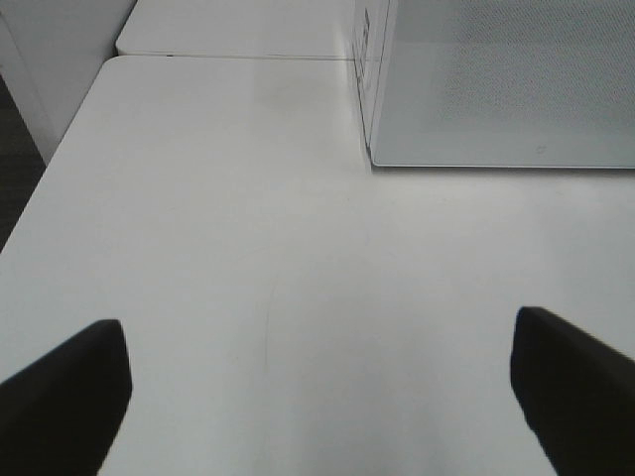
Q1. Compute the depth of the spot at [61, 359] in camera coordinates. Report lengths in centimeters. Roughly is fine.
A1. 10 cm from the camera.

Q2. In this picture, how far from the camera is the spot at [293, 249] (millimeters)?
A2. It's roughly 444 mm from the lens.

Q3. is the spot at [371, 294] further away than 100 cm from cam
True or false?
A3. False

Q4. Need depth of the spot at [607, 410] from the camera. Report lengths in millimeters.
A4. 86 mm or so.

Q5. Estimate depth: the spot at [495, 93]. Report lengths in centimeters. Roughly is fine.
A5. I'd estimate 44 cm.

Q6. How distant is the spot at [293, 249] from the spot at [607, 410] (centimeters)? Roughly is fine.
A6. I'd say 37 cm.

